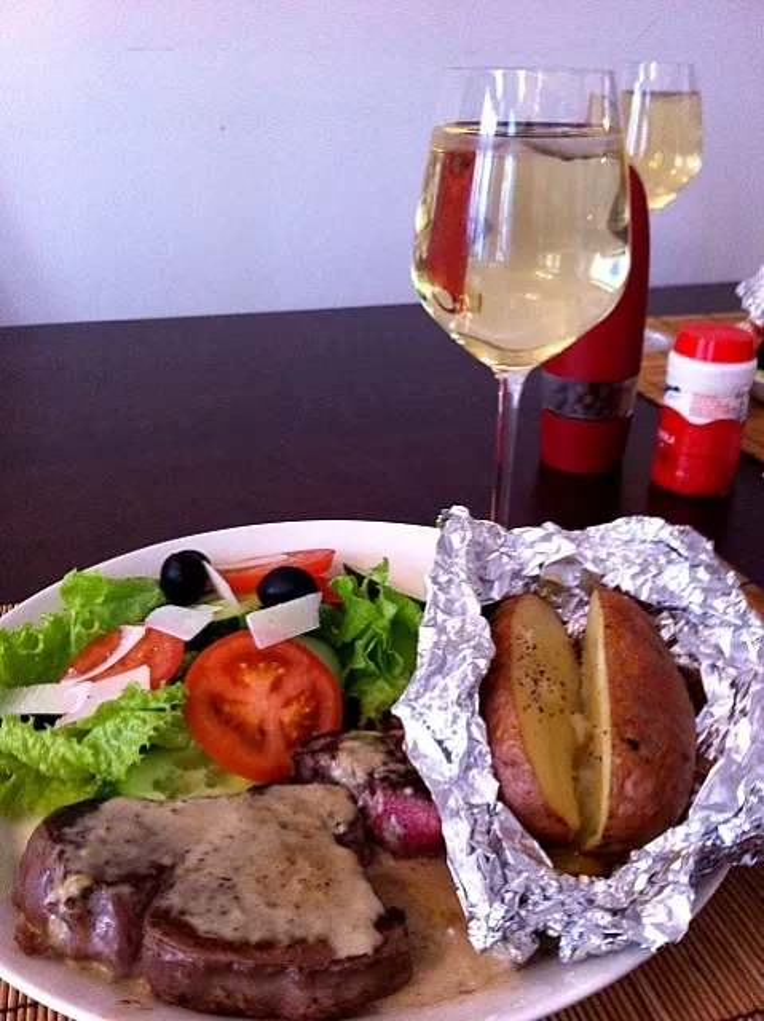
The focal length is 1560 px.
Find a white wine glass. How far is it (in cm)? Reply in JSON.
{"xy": [520, 224], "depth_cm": 61.1}
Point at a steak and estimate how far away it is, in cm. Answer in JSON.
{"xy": [217, 900], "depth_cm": 51.5}
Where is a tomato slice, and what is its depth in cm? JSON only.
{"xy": [259, 704], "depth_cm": 63.1}
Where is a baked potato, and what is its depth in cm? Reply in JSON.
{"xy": [587, 726], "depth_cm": 55.0}
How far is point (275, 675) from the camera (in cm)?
64.2
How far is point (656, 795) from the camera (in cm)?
52.5
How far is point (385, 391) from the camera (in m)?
0.902
